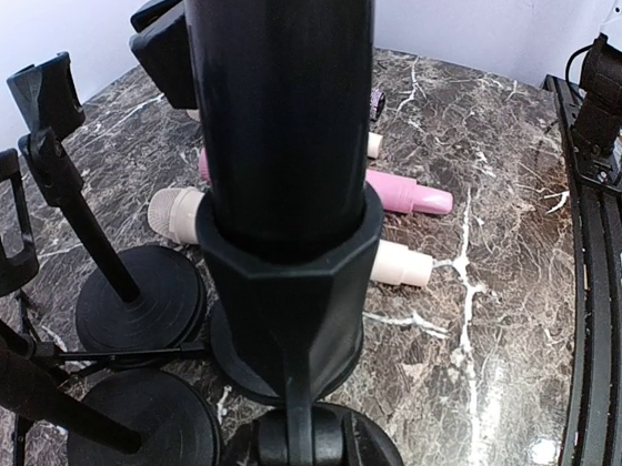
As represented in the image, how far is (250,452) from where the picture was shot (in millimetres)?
72

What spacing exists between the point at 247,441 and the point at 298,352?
2.3 centimetres

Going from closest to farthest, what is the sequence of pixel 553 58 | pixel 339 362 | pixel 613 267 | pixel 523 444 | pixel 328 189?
pixel 328 189 → pixel 339 362 → pixel 523 444 → pixel 613 267 → pixel 553 58

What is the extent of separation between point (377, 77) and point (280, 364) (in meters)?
0.517

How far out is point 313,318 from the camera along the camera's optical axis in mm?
76

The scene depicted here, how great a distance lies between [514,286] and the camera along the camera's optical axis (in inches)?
11.19

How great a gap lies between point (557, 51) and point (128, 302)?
73.0 centimetres

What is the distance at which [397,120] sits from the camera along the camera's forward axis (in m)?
0.443

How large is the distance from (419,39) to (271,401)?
644 millimetres

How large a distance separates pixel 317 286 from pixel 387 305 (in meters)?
0.220

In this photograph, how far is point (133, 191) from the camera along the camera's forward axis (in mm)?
373

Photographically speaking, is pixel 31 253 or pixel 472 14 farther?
pixel 472 14

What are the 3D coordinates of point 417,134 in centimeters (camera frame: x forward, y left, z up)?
(42.1, -12.3, 11.3)

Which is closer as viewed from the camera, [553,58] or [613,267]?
[613,267]

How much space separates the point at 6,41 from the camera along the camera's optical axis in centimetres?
37.7

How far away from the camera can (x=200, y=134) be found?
43.4cm

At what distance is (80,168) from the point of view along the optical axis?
1.338 feet

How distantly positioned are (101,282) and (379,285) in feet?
0.732

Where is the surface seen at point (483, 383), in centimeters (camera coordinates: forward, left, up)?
(23.4, -12.1, -10.4)

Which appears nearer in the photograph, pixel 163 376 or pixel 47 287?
pixel 163 376

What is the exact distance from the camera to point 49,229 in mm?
341

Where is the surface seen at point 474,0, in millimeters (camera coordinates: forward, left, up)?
(525, -282, 393)

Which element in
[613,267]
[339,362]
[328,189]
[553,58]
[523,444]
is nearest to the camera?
[328,189]
